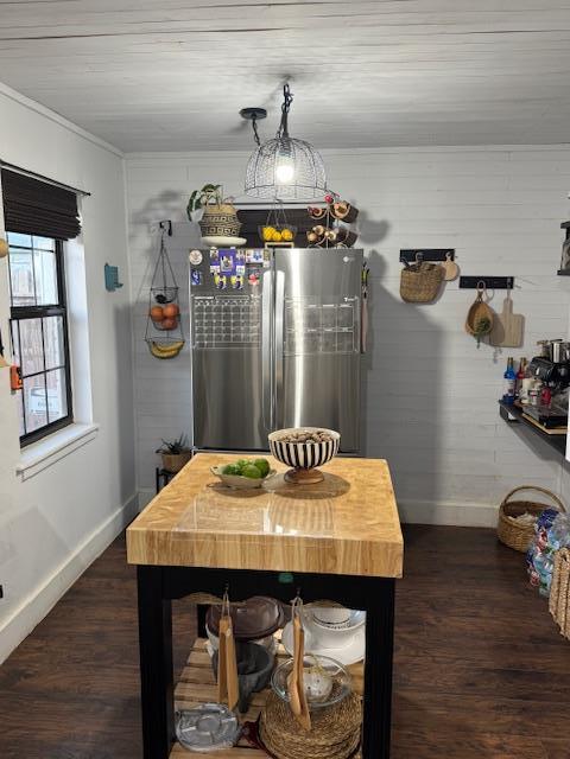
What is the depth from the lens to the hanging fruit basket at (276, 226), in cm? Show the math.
Edge pixels: (278, 206), (278, 246)
Real size parallel to the image plane: about 23.6 cm
Size in the image = 246 - 206 = 40 px
Focal length: about 620 px
Depth = focal length * real size / size in the image = 620 * 23.6 / 40 = 365.8 cm
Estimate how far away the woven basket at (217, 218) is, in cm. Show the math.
Edge pixels: (199, 223), (240, 223)
Real size parallel to the image plane: about 23.7 cm
Size in the image = 240 - 199 = 41 px
Depth = focal length * real size / size in the image = 620 * 23.7 / 41 = 358.4 cm
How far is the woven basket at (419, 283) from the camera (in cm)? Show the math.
Edge pixels: (399, 282), (444, 282)
Real size parallel to the image plane: about 29.5 cm
Size in the image = 444 - 399 = 45 px
Depth = focal length * real size / size in the image = 620 * 29.5 / 45 = 406.4 cm
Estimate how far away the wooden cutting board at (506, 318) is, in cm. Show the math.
Edge pixels: (510, 292), (498, 348)
Real size parallel to the image plane: about 37.5 cm
Size in the image = sqrt((510 - 498)^2 + (348 - 292)^2) = 57 px
Depth = focal length * real size / size in the image = 620 * 37.5 / 57 = 407.9 cm
